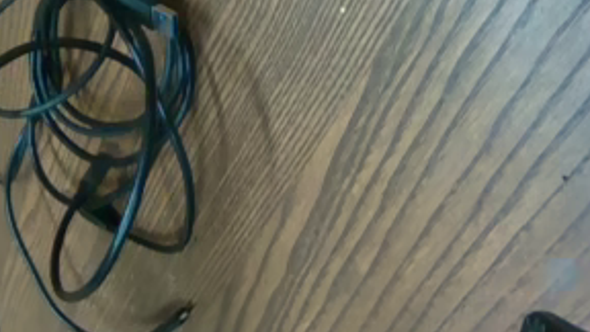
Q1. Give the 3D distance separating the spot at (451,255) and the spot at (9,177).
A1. 33.5 cm.

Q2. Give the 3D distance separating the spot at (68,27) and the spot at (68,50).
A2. 1.3 cm.

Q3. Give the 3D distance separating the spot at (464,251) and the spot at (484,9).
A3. 9.0 cm.

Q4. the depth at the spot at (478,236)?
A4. 25.6 cm.

